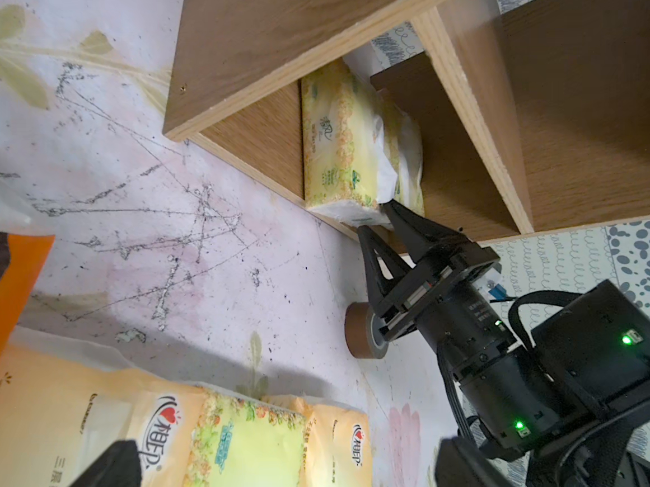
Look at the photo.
sensor-to-point (606,376) distance: 10 inches.
farther object (point (96,176) | the brown tape roll near (363,331)): The brown tape roll near (363,331).
depth to point (524,211): 14 inches.
